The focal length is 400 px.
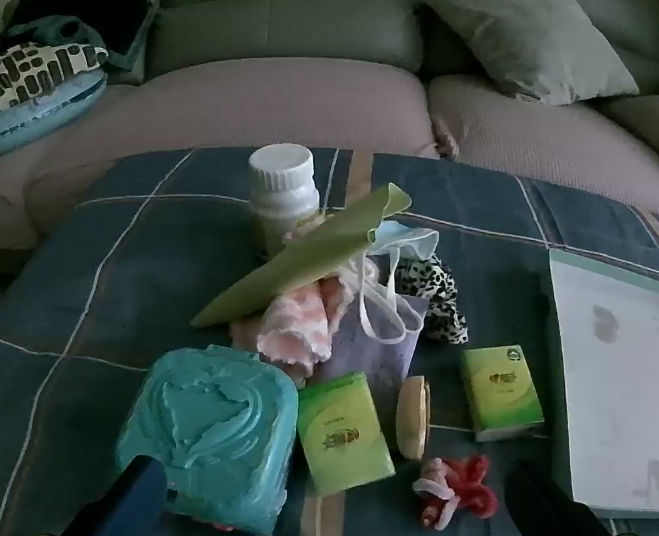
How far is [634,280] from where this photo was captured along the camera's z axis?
0.317 meters

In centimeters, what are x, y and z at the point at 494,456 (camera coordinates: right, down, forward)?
(10.9, 11.8, 22.3)

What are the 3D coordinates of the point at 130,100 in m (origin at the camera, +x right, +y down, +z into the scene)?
(-0.438, -0.397, 0.767)

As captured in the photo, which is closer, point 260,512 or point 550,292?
point 260,512

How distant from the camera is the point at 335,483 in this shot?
0.198 meters

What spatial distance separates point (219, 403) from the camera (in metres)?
0.170

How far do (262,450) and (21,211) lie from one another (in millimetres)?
816

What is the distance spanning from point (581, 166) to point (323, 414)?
590 mm

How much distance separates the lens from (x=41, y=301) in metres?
0.316

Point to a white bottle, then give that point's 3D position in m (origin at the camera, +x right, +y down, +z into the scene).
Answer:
[283, 190], at (-0.035, -0.060, 0.303)

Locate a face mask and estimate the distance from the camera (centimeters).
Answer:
(410, 246), 28.0 centimeters

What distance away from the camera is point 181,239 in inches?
14.70

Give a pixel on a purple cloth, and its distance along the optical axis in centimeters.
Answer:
(387,352), 24.9 centimeters

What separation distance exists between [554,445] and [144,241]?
0.400 meters

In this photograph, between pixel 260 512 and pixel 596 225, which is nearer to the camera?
pixel 260 512

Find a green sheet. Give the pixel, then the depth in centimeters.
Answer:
[309,255], 24.5 centimeters

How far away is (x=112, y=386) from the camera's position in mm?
257

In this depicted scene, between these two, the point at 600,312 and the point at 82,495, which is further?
the point at 600,312

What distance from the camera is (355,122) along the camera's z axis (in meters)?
0.607

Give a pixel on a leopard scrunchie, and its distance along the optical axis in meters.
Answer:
(439, 291), 0.268 meters

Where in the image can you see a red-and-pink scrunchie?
(455, 490)

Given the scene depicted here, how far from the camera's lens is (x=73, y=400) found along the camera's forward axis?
0.244 metres

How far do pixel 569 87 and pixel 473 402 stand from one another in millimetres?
816
